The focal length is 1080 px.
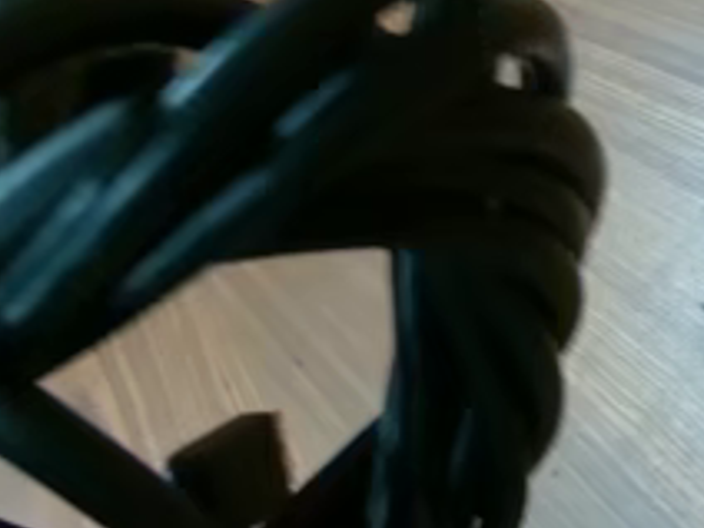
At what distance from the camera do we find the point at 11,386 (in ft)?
0.288

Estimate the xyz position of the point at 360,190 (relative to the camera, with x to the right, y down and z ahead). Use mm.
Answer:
(1, -6, 91)

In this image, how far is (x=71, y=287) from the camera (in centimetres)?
8.5

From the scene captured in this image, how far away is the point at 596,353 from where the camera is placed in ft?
1.469

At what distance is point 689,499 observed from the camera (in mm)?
390

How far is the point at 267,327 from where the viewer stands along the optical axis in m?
0.623

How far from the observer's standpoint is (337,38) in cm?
8.5

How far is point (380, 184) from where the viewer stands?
93 mm

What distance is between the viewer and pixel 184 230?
8.7 cm

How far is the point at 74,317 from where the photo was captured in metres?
0.086
